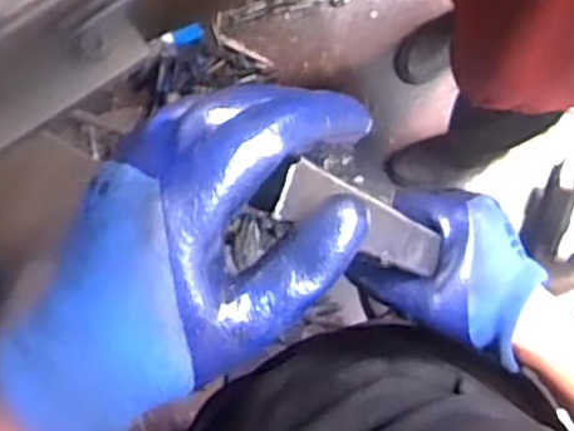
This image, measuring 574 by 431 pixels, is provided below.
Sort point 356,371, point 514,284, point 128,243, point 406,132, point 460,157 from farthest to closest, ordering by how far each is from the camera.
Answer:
point 406,132, point 460,157, point 356,371, point 514,284, point 128,243

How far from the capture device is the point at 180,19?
4.774 ft

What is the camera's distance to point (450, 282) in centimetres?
44.7

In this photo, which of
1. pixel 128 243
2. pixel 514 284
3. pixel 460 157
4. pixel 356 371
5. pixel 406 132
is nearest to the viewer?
pixel 128 243

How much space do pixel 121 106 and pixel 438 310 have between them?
107.1cm

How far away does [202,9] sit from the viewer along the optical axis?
146.0 centimetres

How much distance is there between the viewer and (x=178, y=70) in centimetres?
141.9

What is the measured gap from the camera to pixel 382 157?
1.489m

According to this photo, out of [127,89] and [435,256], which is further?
[127,89]

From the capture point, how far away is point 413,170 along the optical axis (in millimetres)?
1391

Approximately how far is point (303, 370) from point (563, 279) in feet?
3.539

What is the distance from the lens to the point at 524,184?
1467 millimetres

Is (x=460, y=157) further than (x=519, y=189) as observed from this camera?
No

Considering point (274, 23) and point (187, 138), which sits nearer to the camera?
point (187, 138)

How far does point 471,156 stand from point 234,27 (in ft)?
1.769

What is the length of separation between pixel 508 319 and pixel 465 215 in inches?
2.75

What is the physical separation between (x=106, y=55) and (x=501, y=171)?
45.29 inches

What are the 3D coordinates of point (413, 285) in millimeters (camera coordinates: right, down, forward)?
(78, 43, 452)

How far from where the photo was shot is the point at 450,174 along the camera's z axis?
1.376 meters

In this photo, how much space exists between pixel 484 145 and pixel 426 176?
0.456 feet

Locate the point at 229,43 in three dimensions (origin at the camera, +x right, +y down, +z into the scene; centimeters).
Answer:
(-11.3, -34.0, 148.4)

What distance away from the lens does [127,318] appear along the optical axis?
0.893ft

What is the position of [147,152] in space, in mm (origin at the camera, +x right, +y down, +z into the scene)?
(-52, -23, 283)
